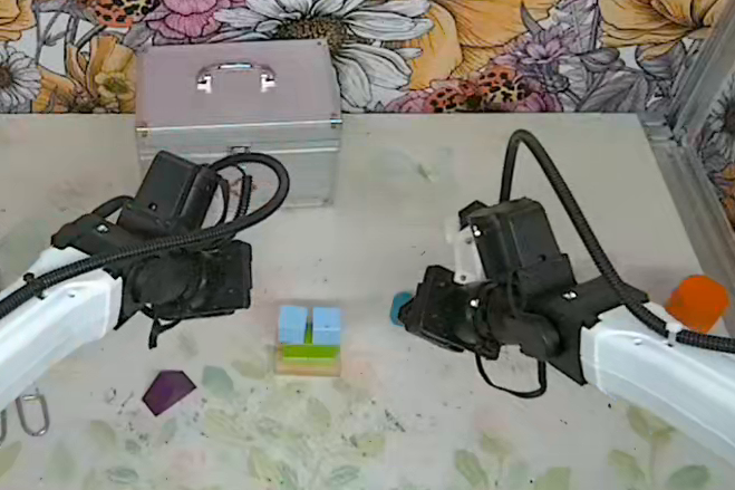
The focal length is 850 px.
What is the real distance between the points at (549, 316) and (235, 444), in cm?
40.2
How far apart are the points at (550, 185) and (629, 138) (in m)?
0.67
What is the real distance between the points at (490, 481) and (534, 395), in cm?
20.6
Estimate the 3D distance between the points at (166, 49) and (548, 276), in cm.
63.2
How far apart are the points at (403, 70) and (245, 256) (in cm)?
53.6
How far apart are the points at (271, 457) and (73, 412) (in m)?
0.23
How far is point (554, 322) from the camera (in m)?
0.65
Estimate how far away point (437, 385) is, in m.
0.97
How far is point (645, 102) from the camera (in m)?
1.27
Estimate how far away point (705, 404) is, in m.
0.54
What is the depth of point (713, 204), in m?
1.21
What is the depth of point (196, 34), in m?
1.15
